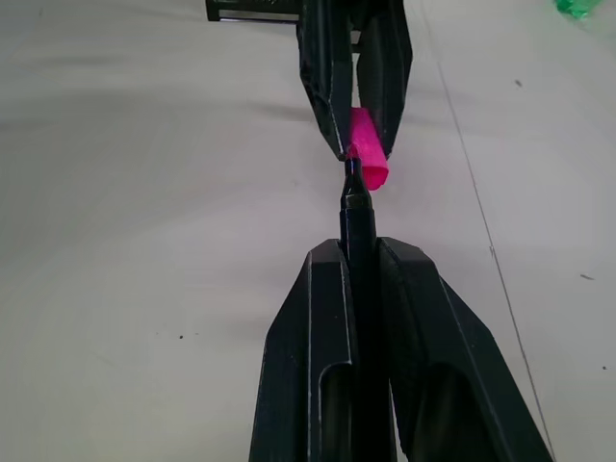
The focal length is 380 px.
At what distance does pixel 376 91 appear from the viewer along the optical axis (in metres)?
0.126

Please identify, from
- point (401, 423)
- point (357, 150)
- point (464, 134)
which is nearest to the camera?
point (401, 423)

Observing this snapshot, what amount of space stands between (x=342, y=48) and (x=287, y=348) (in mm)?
99

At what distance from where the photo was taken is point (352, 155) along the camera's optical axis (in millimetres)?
112

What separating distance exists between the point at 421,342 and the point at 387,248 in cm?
2.8

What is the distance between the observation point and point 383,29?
5.10 inches

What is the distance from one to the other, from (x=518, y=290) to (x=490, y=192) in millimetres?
78

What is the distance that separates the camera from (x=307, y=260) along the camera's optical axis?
0.286 feet

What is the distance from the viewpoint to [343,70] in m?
0.120

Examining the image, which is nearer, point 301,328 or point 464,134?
point 301,328

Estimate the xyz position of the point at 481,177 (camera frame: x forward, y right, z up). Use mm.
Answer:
(293, 139, 41)

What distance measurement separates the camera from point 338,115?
4.51 inches

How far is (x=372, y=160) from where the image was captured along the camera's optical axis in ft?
0.365

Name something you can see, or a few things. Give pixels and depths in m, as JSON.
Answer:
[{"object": "thin dark marker", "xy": [356, 220], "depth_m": 0.096}]

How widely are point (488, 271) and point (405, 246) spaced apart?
197mm

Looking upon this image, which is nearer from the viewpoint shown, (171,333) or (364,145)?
(364,145)

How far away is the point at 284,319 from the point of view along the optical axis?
7.0cm

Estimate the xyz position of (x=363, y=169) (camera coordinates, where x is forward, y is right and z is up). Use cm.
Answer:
(11.1, 1.8, 1.8)
